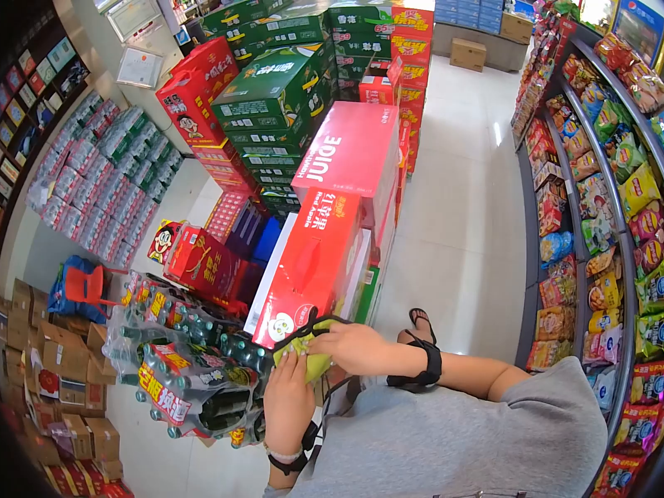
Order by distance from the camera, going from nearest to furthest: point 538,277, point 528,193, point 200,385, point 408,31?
point 200,385 → point 408,31 → point 538,277 → point 528,193

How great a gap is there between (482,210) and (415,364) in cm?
161.9

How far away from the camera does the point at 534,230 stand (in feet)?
4.195

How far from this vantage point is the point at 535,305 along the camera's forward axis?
3.595 feet

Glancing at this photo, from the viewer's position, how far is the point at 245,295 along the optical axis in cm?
132.2

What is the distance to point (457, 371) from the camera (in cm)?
32.2

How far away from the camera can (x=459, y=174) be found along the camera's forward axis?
1825mm

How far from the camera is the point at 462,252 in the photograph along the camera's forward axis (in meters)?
1.488

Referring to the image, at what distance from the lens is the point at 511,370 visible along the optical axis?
0.308 m

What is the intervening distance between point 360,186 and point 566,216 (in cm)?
175.2

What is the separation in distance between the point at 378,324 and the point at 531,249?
111.4 cm

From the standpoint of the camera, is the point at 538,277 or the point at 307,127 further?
the point at 538,277

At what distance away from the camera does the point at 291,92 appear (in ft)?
2.180

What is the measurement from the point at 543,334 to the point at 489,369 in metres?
1.090

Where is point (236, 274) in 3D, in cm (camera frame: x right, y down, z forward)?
(-50.8, 14.0, 128.7)

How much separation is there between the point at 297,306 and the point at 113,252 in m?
2.912

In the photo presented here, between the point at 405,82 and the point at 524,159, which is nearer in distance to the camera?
the point at 405,82

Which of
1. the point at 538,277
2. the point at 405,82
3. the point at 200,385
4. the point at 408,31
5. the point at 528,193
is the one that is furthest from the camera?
the point at 528,193

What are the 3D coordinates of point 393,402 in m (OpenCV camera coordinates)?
(0.084, 0.223, 0.315)

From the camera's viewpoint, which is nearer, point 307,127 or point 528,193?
point 307,127

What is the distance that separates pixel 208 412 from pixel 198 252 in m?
0.685

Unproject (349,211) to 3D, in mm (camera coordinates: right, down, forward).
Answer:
(35, -75, 513)

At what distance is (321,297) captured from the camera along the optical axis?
1.492 ft
